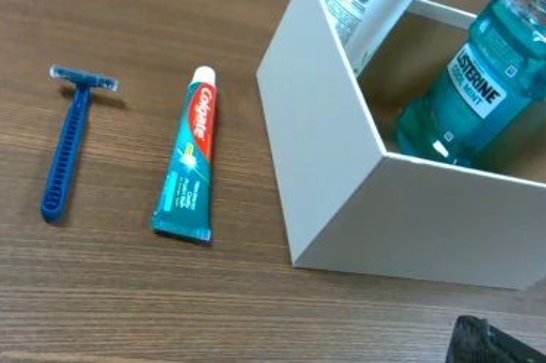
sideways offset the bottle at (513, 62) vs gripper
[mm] Looks like 188 mm right.
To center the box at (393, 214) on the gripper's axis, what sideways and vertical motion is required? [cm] Shift 8.9 cm right and 5.8 cm down.
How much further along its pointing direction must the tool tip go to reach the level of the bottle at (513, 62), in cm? 23.6 cm.
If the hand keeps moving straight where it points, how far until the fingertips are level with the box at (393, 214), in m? Looks like 0.143 m.
